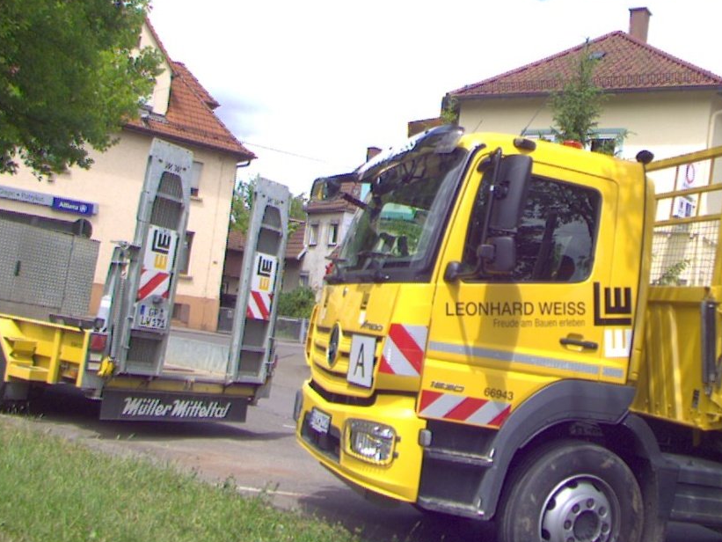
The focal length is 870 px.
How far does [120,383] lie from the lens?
341 inches

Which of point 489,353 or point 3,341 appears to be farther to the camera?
point 3,341

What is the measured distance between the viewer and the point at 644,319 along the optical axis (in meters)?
5.42

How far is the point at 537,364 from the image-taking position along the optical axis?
16.7 ft

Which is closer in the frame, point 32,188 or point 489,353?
point 489,353

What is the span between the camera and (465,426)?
5.23 meters

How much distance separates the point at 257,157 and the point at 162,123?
13.6ft

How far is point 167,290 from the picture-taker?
29.4 feet

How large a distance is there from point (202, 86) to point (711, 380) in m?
40.1

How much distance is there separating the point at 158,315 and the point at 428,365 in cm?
436

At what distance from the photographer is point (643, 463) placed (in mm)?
5563

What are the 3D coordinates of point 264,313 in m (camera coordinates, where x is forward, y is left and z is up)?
(9.96, 1.06, -0.47)

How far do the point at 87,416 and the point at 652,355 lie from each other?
654cm

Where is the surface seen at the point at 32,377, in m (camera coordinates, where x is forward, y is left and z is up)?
(8.89, 3.18, -1.01)

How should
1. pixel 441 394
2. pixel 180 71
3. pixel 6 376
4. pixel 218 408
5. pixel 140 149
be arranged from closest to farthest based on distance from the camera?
pixel 441 394
pixel 6 376
pixel 218 408
pixel 140 149
pixel 180 71

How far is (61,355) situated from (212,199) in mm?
30143

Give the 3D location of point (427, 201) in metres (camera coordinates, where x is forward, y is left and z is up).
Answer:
(7.14, -0.56, 0.54)

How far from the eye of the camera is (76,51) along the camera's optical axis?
13.2 metres

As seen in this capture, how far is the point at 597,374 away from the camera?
5.19 meters

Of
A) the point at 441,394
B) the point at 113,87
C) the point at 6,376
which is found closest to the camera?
the point at 441,394

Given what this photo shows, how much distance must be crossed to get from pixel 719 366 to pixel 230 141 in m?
35.1

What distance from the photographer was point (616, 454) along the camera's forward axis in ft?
18.8

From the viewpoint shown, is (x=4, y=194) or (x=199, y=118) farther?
(x=199, y=118)
